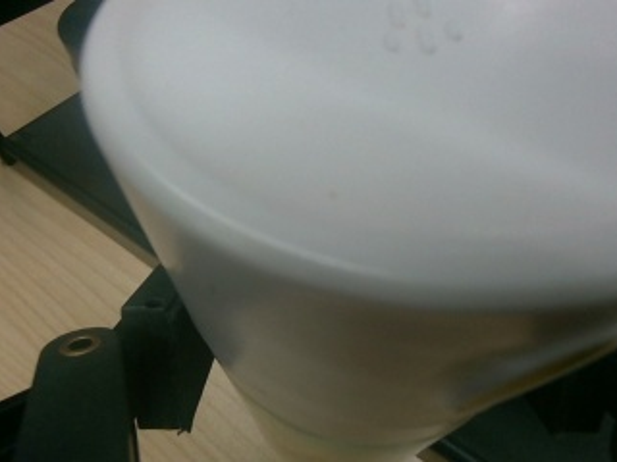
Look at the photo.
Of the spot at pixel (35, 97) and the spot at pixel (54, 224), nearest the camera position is the spot at pixel (54, 224).
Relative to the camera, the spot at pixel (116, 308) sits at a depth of twenty-one centimetres.
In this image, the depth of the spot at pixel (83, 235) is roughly twenty-three centimetres.
